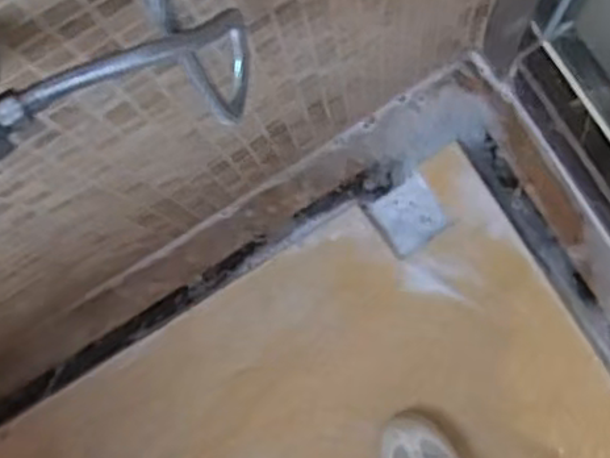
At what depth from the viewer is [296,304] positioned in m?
1.264

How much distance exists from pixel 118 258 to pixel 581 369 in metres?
0.653

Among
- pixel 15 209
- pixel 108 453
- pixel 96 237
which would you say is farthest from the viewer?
pixel 108 453

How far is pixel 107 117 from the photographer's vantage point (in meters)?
0.756

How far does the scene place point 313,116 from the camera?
44.05 inches

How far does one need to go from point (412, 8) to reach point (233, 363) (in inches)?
22.42

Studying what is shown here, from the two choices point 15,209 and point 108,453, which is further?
point 108,453

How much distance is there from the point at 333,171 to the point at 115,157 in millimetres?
478

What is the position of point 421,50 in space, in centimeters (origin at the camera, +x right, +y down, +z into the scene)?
(15.2, -22.8, 111.1)

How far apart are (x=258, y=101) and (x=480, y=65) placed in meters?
0.456

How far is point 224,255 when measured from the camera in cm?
128.0

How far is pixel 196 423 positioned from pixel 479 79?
0.634 meters

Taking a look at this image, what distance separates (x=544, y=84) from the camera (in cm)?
115.3

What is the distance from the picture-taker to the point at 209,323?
1.269 m

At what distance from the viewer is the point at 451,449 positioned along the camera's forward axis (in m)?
1.192

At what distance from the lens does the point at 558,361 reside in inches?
47.87

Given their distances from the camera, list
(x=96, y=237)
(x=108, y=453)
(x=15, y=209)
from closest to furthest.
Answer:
(x=15, y=209) → (x=96, y=237) → (x=108, y=453)

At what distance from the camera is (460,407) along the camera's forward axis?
4.023 ft

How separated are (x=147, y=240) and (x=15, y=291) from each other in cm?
19.4

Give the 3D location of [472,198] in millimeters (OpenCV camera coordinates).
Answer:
(247, -45, 1256)

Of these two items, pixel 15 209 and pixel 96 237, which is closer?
pixel 15 209

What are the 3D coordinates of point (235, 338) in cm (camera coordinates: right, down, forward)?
(-9.1, 15.4, 126.1)
